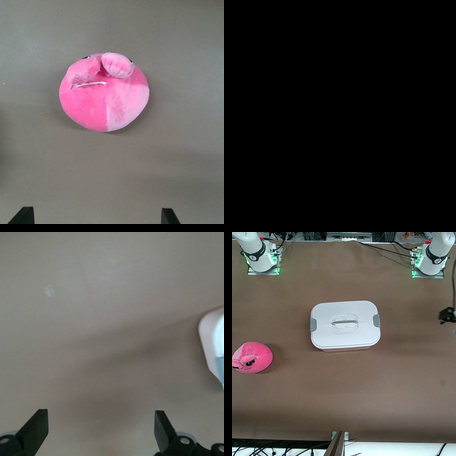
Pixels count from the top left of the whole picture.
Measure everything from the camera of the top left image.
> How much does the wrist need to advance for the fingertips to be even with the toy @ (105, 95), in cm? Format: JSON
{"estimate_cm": 23.3}
